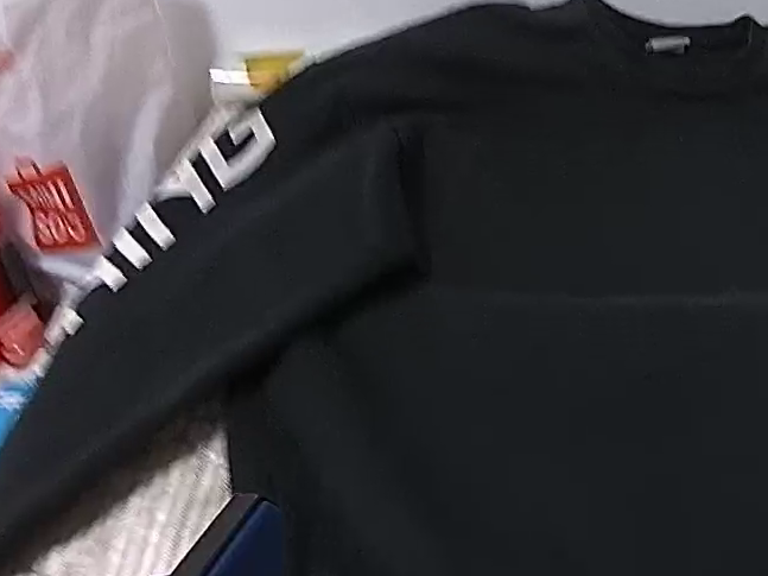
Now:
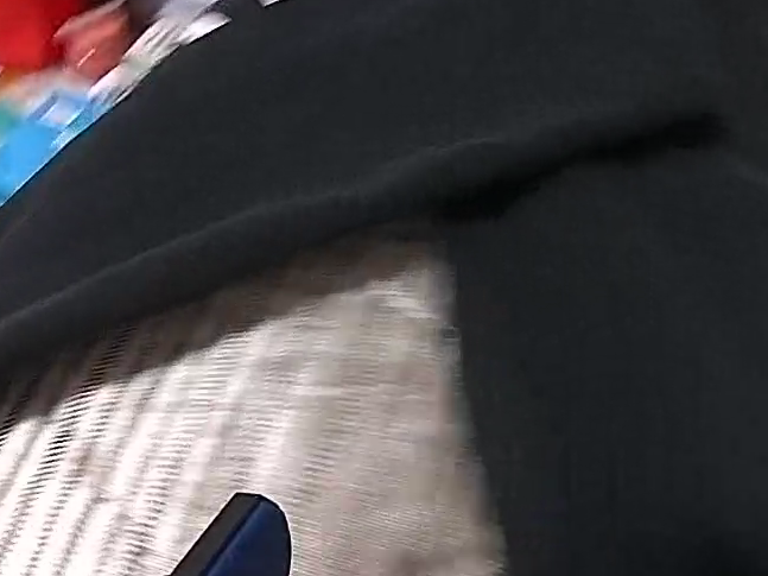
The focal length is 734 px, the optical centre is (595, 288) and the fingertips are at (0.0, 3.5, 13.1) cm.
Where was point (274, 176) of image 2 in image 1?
[127, 403]
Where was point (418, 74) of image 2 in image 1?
[205, 309]
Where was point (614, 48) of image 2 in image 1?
[329, 244]
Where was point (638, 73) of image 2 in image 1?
[345, 257]
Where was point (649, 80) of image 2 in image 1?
[353, 259]
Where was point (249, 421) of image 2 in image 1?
[144, 544]
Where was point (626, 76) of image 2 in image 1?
[337, 263]
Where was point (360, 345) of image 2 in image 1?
[196, 487]
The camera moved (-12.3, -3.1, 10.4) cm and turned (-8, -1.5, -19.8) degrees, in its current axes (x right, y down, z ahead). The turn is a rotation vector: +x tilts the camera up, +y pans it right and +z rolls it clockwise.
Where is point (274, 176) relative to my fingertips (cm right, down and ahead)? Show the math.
Match in image 1: (127, 403)
Lens distortion: too large to triangulate
Depth ≈ 20.9 cm
Right of the camera ≈ -9.9 cm
Down from the camera ≈ -3.4 cm
From the fingertips = (right, down, depth) - fingertips = (-9.9, -3.4, 20.9) - (0.0, 3.5, 13.1) = (-9.9, -6.9, 7.8) cm
Between the fingers? no
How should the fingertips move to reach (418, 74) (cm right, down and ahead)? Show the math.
Match in image 1: (205, 309)
Lens distortion: too large to triangulate
Depth ≈ 26.2 cm
Right of the camera ≈ -6.7 cm
Down from the camera ≈ -8.1 cm
From the fingertips = (right, down, depth) - fingertips = (-6.7, -8.1, 26.2) - (0.0, 3.5, 13.1) = (-6.7, -11.6, 13.1) cm
Between the fingers? no
